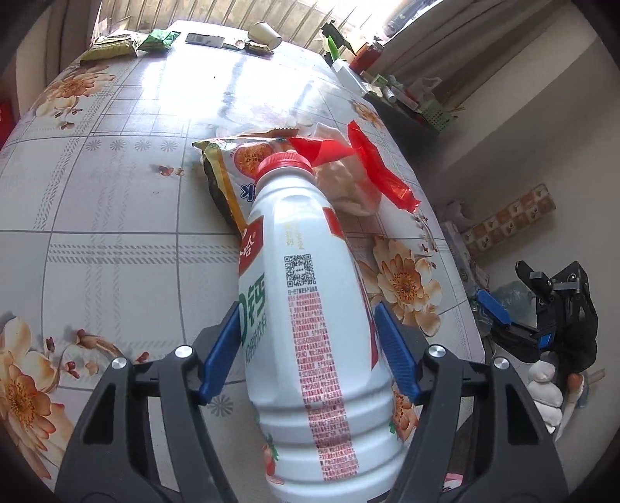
Prompt: how far between the desk @ (116, 193) and the white bottle @ (310, 309)
(in mm)
Response: 152 millimetres.

Prompt: Straight-line distance, pixel (160, 261) to pixel (247, 71), in mm?
Response: 311 millimetres.

Prompt: How far away does the white bottle @ (310, 309) sit from the point where this was shot, in mm?
Response: 91 millimetres.

Prompt: How far into the scene is the desk @ (116, 193), counting from the camera, in mm?
Response: 121 millimetres.

